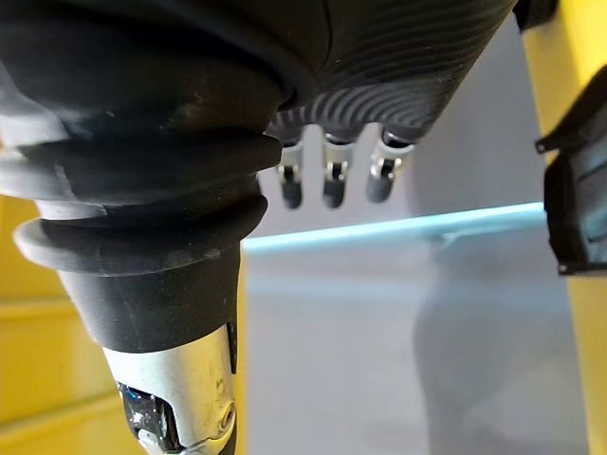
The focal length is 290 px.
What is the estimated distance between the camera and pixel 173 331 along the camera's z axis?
80 millimetres

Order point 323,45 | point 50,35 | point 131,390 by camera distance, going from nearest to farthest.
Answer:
point 50,35 → point 323,45 → point 131,390

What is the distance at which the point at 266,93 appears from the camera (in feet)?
0.195

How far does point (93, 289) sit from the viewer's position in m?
0.069

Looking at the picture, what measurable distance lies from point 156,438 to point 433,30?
0.145m

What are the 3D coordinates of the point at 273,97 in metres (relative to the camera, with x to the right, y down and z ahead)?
(-0.005, -0.031, 0.062)

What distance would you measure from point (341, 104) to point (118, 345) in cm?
9.4

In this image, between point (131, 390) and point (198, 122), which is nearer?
point (198, 122)

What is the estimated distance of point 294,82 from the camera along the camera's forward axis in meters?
0.060

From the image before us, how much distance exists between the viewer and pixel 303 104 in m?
0.070

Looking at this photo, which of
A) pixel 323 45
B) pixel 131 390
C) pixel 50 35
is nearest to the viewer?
pixel 50 35

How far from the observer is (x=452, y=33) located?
0.065m

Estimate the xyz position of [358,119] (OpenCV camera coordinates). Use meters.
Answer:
(0.020, -0.039, 0.092)

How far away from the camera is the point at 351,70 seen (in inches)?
2.83

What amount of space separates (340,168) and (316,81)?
103mm

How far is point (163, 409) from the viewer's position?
3.68 inches

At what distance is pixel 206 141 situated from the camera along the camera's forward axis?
0.180ft

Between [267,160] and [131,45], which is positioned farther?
[267,160]

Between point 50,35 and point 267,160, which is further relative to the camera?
point 267,160

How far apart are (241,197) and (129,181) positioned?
0.026 m

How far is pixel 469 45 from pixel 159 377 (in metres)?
0.122

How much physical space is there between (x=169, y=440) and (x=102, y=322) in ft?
0.183

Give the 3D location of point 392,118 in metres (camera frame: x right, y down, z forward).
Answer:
(0.031, -0.040, 0.093)
